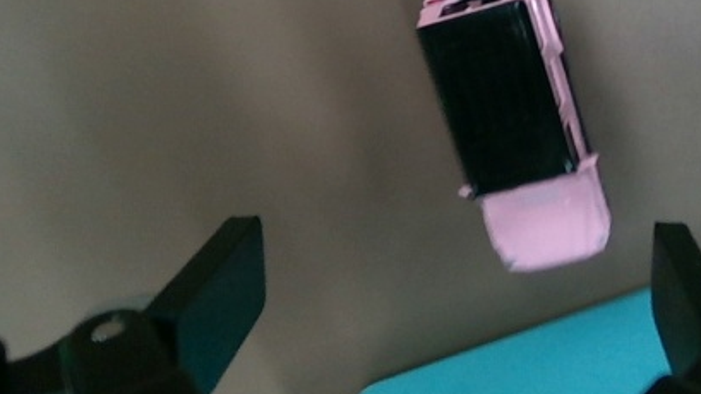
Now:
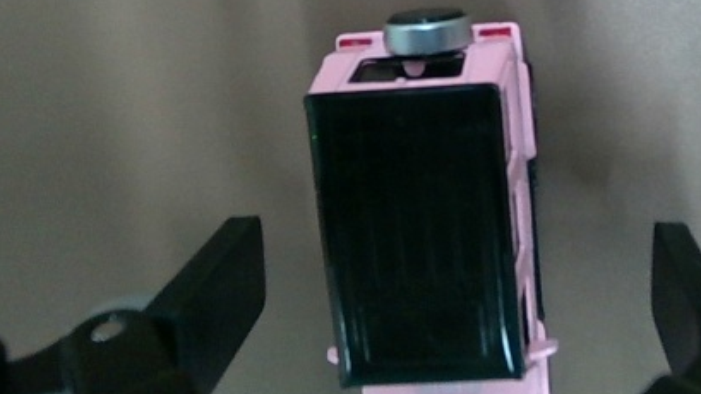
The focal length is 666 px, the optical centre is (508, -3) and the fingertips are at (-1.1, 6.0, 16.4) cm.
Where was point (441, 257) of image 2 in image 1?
[512, 101]
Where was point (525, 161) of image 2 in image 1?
[556, 52]
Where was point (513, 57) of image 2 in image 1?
out of view
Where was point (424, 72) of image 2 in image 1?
[481, 3]
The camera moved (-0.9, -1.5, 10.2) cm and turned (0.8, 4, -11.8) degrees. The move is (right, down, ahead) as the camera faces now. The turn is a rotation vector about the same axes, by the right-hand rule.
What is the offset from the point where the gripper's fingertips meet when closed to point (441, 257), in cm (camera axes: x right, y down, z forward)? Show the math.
In image 1: (512, 101)
Lens distortion: small
With the camera's turn undone = (512, 101) rotated by (-0.8, -4, 11.8) degrees = (443, 105)
Parallax in y = 105 - 257 = -152 px
Pixels from centre = 105 - (-3) = 108 px
Depth = (focal length × move down - pixels from centre × move ahead) / parallax = (666 × (-1.5) - 108 × 10.2) / (-152) = (-999 - 1101.6) / (-152) = -2100.6 / (-152) = 13.8 cm
Right of the camera = (x - centre x) × depth / focal length = (441 - 508) × 13.8 / 666 = -1.4 cm
Down from the camera = (y - centre y) × depth / focal length = (257 - (-3)) × 13.8 / 666 = 5.4 cm
Offset = (right, down, depth) - fingertips = (-1.4, 5.4, 13.8) - (-1.1, 6.0, 16.4) = (-0.3, -0.6, -2.6) cm
Between the fingers? yes
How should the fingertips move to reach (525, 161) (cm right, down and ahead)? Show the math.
In image 1: (556, 52)
Lens distortion: small
With the camera's turn undone = (556, 52) rotated by (-0.8, -4, 11.8) degrees = (497, 65)
Parallax in y = 65 - 161 = -96 px
Pixels from centre = 65 - (-3) = 68 px
Depth = (focal length × move down - pixels from centre × move ahead) / parallax = (666 × (-1.5) - 68 × 10.2) / (-96) = (-999 - 693.6) / (-96) = -1692.6 / (-96) = 17.6 cm
Right of the camera = (x - centre x) × depth / focal length = (525 - 508) × 17.6 / 666 = 0.4 cm
Down from the camera = (y - centre y) × depth / focal length = (161 - (-3)) × 17.6 / 666 = 4.3 cm
Offset = (right, down, depth) - fingertips = (0.4, 4.3, 17.6) - (-1.1, 6.0, 16.4) = (1.5, -1.7, 1.2) cm
Between the fingers? maybe
